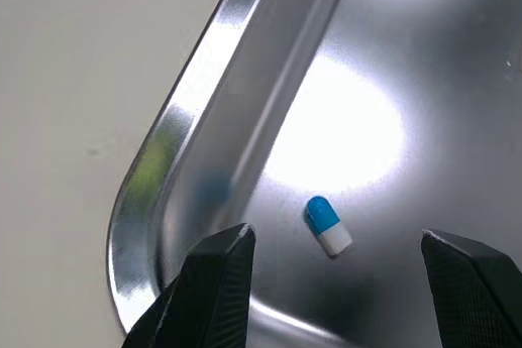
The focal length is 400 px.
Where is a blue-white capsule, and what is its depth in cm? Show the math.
Pixel: (323, 221)
Edges: (309, 199), (342, 250)
Span in pixels = sqrt((342 - 309)^2 + (250 - 199)^2) = 61 px
Real span: about 1.9 cm
Depth = focal length * real span / span in pixels = 400 * 1.9 / 61 = 12.5 cm
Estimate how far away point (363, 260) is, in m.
0.125
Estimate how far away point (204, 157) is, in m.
0.108
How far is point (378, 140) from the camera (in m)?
0.134
